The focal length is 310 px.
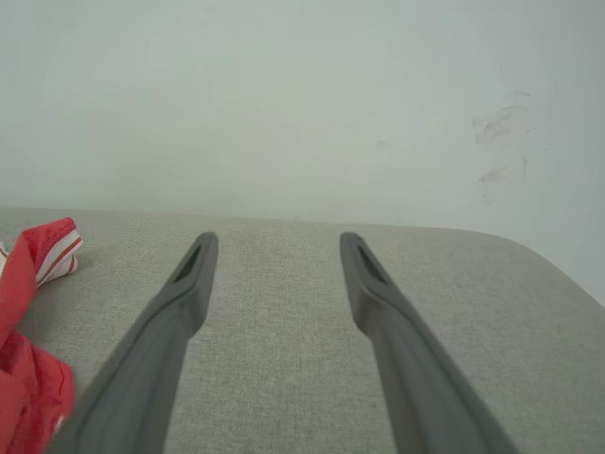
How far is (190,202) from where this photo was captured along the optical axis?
2.009 feet

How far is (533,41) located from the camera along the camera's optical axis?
497mm

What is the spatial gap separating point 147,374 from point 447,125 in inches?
23.91

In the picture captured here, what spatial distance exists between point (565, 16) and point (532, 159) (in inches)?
9.05

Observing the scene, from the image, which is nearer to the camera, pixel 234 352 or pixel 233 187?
pixel 234 352

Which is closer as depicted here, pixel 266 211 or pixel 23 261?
pixel 23 261

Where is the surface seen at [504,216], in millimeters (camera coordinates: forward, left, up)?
(641, -403, 21)

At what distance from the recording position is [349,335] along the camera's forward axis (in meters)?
0.247

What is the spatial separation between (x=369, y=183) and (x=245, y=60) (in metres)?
0.312

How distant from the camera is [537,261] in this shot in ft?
1.323

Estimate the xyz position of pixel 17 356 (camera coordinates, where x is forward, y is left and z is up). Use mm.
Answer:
(174, 182, -83)

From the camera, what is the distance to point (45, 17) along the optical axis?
45.3 centimetres

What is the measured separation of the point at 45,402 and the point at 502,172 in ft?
2.338

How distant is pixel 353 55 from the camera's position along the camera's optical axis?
1.637 ft

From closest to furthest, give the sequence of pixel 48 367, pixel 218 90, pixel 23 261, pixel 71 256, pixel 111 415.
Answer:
pixel 111 415, pixel 48 367, pixel 23 261, pixel 71 256, pixel 218 90

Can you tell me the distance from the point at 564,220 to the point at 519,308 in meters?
0.481

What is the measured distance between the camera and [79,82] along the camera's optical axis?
1.646 ft

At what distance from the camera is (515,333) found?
274 millimetres

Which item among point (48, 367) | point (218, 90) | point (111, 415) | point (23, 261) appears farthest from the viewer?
point (218, 90)

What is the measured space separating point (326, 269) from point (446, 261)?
14.8 cm

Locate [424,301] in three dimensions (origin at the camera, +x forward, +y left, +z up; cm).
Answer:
(29.6, -11.3, -6.9)

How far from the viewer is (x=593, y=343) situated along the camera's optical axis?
274mm

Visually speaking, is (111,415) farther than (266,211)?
No
